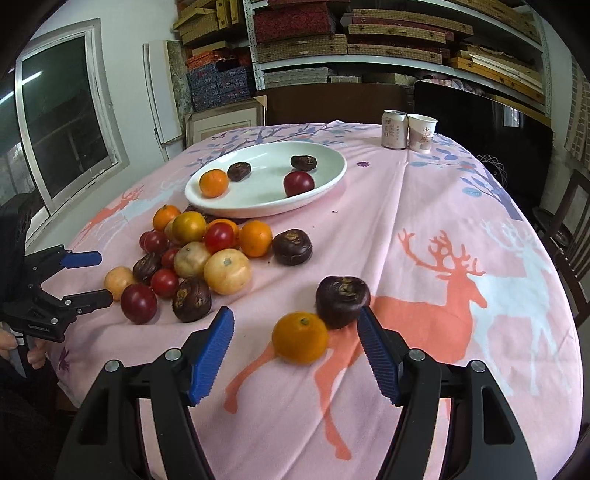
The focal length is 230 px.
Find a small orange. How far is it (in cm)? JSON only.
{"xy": [299, 337], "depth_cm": 13.1}
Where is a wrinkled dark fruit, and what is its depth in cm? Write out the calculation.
Position in the image: (342, 301)
Endpoints: (315, 302), (370, 302)
Size in the image = 370 - 315 = 55 px
True size ≈ 4.2 cm
Depth = focal length · true size / size in the image = 230 · 4.2 / 55 = 17.6 cm
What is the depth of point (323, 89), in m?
1.050
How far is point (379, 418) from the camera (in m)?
0.105
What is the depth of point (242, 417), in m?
0.114
